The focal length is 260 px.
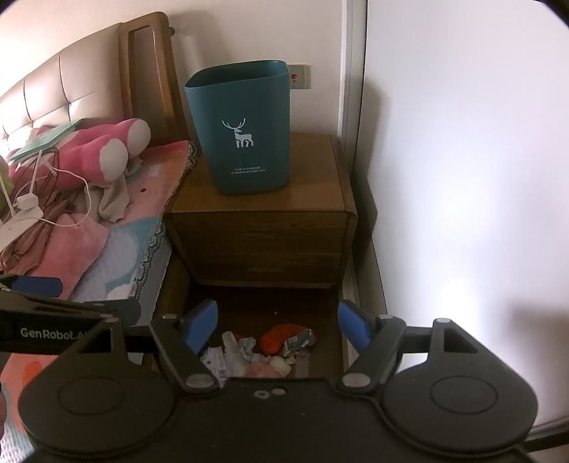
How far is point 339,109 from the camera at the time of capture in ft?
2.493

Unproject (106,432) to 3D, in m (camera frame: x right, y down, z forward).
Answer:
(-0.034, 0.037, 0.032)

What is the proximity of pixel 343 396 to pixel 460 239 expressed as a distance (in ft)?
1.029

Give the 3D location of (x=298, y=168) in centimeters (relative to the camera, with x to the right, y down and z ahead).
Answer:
(6.0, -21.9, 69.2)

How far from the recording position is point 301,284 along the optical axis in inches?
34.02

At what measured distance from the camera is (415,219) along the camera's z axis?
0.405 meters

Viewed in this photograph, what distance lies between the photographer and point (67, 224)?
0.450 m

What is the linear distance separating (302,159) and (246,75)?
295 millimetres

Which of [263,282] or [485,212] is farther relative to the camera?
[263,282]

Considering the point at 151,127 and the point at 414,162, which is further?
the point at 151,127

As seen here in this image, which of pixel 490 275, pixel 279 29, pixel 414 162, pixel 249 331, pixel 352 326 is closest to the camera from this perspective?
pixel 352 326

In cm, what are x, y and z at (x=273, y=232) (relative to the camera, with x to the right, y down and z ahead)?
(-1.1, -3.6, 66.4)

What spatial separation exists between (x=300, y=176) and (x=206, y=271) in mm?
437

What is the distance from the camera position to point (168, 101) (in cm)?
63.8

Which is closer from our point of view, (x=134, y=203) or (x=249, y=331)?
(x=134, y=203)

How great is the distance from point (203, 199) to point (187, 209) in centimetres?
5.1

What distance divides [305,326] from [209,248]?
45.1 cm

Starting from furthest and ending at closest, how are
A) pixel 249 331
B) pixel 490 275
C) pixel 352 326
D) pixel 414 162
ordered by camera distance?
pixel 249 331 → pixel 414 162 → pixel 490 275 → pixel 352 326

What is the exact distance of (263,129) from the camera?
47.9cm

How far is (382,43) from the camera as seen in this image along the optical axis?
0.420 metres

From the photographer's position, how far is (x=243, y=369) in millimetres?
776

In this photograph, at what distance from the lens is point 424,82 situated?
0.965 ft

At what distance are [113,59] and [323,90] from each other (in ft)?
2.286
